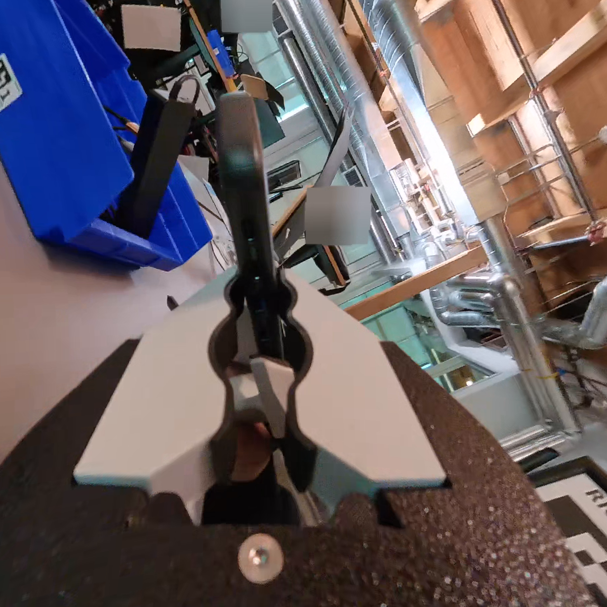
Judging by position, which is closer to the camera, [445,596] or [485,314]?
[445,596]

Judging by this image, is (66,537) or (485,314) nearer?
(66,537)

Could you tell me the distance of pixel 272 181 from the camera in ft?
7.454

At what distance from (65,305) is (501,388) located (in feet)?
14.517

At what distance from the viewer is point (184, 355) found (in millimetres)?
88

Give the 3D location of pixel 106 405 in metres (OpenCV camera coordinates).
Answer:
(-0.042, 0.022, 0.073)

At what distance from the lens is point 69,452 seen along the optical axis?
0.206ft

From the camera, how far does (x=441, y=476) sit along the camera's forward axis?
0.221 feet

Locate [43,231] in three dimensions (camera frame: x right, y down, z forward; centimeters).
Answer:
(-21.3, -5.8, 27.4)

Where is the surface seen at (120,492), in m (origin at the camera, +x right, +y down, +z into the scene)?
(-0.032, 0.032, 0.058)

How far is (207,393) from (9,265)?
0.252 metres

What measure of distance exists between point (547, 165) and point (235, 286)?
14.518 feet

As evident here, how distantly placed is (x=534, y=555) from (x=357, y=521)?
0.026 metres

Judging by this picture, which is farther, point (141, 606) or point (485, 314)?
point (485, 314)

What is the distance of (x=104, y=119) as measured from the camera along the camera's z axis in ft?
0.866

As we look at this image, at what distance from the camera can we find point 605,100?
296.3cm

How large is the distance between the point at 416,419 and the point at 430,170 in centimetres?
501.2

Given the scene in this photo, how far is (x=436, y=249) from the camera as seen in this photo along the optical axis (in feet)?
16.789

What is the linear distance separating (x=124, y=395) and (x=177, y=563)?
39mm

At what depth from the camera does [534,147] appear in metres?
3.725

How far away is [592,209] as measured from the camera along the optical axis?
270.9 cm
